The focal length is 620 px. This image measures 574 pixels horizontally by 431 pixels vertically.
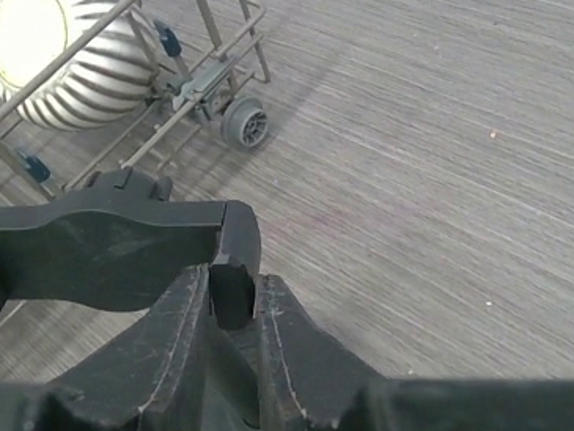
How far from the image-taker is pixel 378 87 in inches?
17.35

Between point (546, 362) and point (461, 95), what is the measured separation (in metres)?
0.19

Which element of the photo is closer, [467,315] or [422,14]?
[467,315]

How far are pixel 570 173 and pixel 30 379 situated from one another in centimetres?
35.0

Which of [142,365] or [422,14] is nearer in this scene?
[142,365]

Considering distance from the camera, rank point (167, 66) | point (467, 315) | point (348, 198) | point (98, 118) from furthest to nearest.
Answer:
point (167, 66), point (348, 198), point (98, 118), point (467, 315)

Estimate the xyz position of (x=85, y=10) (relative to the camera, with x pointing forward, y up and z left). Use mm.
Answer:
(340, 116, 114)

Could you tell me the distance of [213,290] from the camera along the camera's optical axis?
0.14 metres

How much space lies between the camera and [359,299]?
0.36m

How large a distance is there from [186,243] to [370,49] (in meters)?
0.35

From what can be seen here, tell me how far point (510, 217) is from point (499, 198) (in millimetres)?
14

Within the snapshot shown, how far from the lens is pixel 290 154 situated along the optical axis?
424 millimetres

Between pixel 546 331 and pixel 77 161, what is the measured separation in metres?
0.33

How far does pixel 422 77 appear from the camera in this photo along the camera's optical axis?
43.8cm

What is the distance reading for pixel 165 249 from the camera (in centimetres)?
14.7

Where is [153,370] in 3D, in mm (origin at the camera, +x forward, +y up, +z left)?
(84, -21, 19)

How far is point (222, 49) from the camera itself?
0.35 m

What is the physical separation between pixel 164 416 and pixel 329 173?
1.149 ft

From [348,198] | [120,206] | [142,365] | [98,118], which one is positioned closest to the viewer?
[142,365]

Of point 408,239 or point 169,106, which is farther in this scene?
point 169,106

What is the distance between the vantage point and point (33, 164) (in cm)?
30.0

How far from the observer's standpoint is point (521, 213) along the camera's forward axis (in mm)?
369

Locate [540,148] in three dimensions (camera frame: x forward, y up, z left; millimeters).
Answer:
(390, 41, -155)
